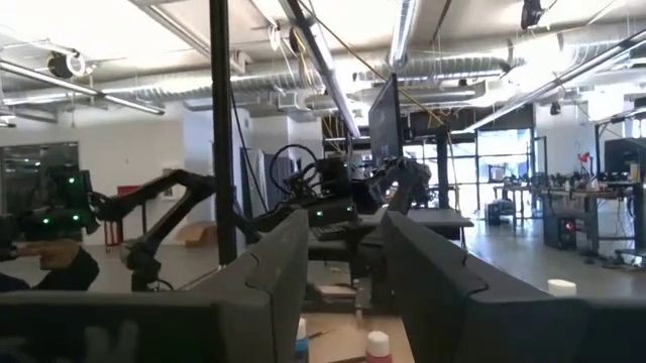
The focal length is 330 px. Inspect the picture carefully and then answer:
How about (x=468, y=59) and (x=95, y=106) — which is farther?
(x=95, y=106)

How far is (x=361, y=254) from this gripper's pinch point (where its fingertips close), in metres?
0.661

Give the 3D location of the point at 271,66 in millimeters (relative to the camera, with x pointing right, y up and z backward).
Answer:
(-661, 1580, -4388)

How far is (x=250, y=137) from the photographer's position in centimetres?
566.0

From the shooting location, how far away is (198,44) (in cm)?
384.2

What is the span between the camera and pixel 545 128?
4.672 metres

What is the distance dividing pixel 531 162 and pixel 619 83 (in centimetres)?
150.4

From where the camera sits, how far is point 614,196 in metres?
3.668

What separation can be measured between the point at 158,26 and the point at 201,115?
2.027 m

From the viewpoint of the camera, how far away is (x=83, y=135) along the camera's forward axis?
552.7cm

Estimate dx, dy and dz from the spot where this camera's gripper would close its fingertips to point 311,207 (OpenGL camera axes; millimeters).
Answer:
(-27, -26, -512)

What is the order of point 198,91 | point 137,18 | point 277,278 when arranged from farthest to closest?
point 198,91, point 137,18, point 277,278

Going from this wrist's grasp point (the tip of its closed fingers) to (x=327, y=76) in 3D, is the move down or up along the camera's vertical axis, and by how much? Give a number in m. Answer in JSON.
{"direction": "up", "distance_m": 1.291}

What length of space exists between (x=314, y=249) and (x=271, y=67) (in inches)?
146.96

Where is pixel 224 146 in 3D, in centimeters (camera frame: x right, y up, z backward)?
(-22.3, 8.6, -76.3)

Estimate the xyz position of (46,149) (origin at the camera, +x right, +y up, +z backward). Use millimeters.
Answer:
(-4536, 562, -5375)

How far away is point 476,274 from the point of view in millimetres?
65

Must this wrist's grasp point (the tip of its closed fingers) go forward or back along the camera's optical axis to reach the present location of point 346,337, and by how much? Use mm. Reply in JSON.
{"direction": "forward", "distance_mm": 514}

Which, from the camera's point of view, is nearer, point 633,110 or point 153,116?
point 633,110

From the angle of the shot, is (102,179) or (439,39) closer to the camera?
(439,39)

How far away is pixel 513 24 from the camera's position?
3849mm

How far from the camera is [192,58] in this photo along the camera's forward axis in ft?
14.618

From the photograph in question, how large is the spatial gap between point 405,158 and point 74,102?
6.563 metres

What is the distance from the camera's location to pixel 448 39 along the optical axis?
4.155 m

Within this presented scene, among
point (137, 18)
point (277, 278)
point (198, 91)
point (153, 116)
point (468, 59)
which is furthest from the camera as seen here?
point (153, 116)

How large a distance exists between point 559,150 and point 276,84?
4.099 m

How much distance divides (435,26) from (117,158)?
528.5 centimetres
